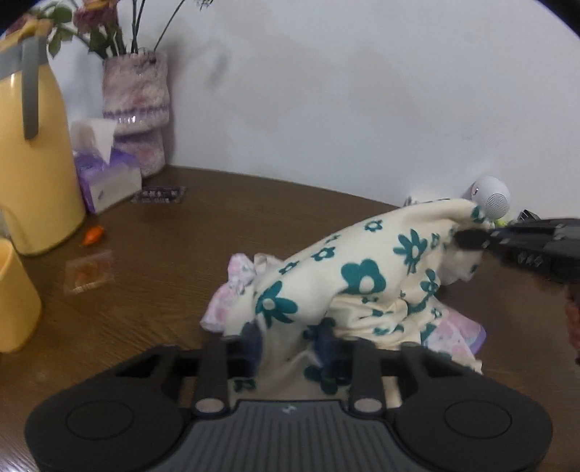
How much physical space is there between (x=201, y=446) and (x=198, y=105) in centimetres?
48.7

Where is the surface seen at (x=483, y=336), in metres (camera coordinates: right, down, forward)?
(0.227, 0.083, 0.248)

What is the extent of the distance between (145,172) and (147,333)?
0.334m

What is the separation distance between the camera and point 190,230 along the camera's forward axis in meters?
0.348

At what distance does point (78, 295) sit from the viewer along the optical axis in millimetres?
234

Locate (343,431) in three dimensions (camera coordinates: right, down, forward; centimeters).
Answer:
(1.2, 3.7, 5.1)

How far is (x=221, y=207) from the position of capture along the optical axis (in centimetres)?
40.0

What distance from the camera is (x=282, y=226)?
1.230ft

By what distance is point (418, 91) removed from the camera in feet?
1.103

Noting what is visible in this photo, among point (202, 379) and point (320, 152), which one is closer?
point (202, 379)

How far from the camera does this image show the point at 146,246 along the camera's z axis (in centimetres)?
31.3

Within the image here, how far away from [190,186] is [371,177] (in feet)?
1.058

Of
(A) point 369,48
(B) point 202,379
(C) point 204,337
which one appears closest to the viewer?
(B) point 202,379

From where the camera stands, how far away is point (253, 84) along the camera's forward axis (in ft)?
1.195

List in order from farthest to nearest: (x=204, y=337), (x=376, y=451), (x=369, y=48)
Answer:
(x=369, y=48) → (x=204, y=337) → (x=376, y=451)

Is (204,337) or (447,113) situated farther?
(447,113)

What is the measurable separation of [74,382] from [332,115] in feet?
1.598

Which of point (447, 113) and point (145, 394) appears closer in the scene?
point (145, 394)

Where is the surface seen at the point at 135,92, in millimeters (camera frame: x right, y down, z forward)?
(-237, -264, 303)

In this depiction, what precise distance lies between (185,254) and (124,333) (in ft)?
0.411

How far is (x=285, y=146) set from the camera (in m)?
0.431

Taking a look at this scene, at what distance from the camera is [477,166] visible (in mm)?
395

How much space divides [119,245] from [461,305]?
45.3 cm
